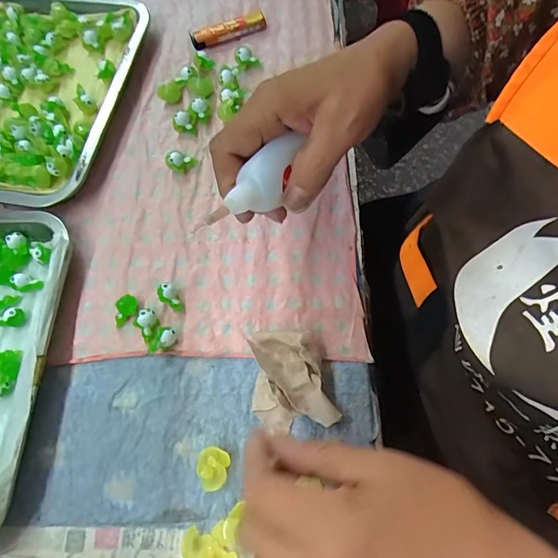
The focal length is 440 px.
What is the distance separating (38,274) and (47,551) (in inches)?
8.22

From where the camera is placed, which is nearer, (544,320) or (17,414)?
(544,320)

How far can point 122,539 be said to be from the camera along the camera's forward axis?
0.30 m

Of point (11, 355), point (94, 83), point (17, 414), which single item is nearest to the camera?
point (17, 414)

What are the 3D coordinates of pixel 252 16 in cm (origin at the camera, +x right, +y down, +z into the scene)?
(-2.7, -26.9, 44.9)

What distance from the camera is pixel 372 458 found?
232mm

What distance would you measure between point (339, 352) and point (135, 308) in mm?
165

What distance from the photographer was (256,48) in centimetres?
45.0

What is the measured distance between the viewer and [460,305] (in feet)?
0.96

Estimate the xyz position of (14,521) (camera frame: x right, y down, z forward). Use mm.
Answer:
(-184, 169, 306)

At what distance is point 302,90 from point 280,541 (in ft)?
0.82

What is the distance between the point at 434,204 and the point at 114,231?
0.27 meters

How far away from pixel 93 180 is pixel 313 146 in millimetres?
245

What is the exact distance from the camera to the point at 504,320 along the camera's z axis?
0.27 meters

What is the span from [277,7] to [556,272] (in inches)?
15.83

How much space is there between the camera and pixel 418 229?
411mm

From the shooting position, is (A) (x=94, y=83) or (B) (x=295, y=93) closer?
(B) (x=295, y=93)

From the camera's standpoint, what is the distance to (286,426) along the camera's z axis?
315mm

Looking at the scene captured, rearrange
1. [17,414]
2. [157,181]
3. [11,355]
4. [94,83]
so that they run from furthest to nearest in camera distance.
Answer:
[94,83]
[157,181]
[11,355]
[17,414]

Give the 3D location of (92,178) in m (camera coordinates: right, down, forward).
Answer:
(-0.176, -0.095, 0.415)

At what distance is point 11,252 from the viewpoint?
14.60 inches

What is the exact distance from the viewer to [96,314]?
358 millimetres

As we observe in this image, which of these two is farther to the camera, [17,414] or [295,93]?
[17,414]
